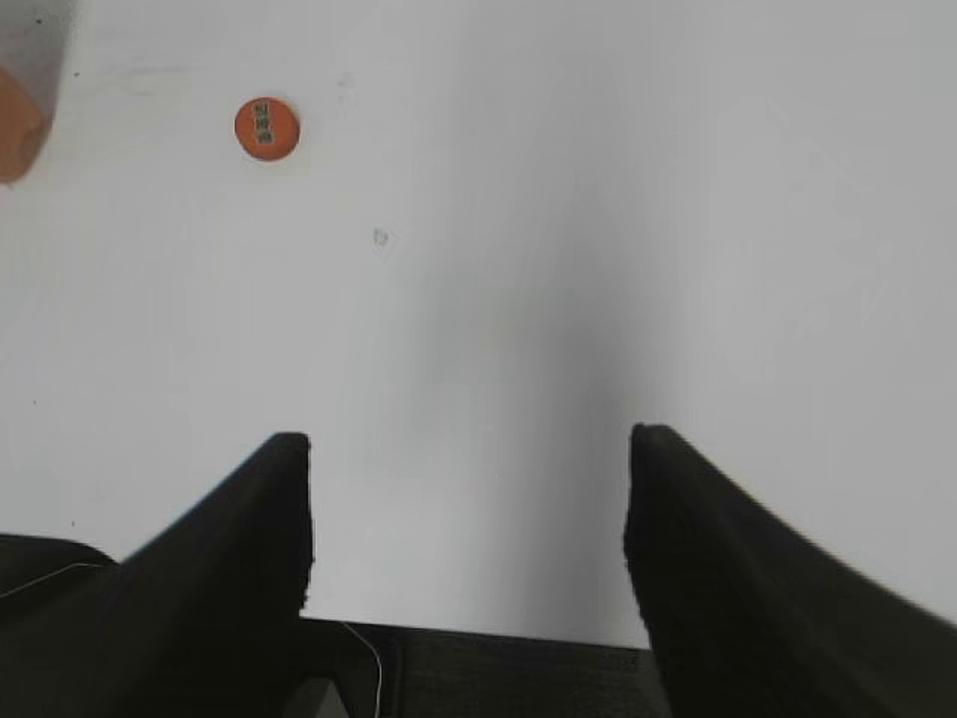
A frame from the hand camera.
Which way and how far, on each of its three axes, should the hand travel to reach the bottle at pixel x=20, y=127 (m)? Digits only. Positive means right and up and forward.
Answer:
-0.201, 0.019, 0.248
